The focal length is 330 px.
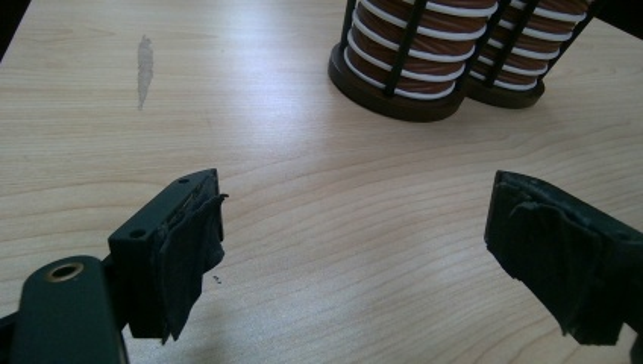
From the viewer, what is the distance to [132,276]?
0.210ft

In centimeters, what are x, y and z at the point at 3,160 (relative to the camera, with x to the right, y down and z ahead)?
(-14.1, -1.0, 14.5)

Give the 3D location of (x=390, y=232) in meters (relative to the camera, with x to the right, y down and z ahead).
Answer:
(0.033, 0.024, 0.158)

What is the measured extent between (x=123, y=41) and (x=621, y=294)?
0.287 metres

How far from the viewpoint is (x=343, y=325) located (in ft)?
0.403

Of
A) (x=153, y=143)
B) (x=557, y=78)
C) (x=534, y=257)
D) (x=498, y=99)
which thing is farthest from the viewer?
(x=557, y=78)

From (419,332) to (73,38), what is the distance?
0.276m

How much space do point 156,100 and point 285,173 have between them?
0.092 m

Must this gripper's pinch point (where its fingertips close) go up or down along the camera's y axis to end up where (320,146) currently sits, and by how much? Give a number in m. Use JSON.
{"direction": "up", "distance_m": 0.028}

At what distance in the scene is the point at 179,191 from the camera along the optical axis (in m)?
0.080

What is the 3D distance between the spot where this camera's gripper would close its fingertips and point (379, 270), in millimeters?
45

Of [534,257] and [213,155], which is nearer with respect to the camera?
[534,257]

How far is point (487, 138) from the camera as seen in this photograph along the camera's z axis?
0.233 meters

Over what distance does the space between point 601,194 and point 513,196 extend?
0.180 metres

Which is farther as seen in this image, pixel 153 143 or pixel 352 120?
pixel 352 120

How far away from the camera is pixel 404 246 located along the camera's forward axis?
0.154 metres

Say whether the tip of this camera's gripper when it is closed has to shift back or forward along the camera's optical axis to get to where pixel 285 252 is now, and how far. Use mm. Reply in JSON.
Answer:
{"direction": "forward", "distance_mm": 26}

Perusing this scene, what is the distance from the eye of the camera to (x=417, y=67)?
0.210m

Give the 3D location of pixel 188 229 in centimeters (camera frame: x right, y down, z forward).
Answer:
(-3.0, 1.1, 7.5)

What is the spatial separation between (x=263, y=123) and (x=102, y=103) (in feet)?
0.293

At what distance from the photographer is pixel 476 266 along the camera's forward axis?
0.153 metres

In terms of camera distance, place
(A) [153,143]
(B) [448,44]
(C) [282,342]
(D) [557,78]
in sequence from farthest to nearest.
(D) [557,78] → (B) [448,44] → (A) [153,143] → (C) [282,342]

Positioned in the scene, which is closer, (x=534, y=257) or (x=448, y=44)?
(x=534, y=257)

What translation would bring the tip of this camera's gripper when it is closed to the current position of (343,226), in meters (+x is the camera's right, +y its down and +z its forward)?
(0.001, 0.013, 0.041)

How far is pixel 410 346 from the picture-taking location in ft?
0.399

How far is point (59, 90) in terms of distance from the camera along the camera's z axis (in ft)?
0.603

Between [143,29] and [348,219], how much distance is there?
22.0 cm
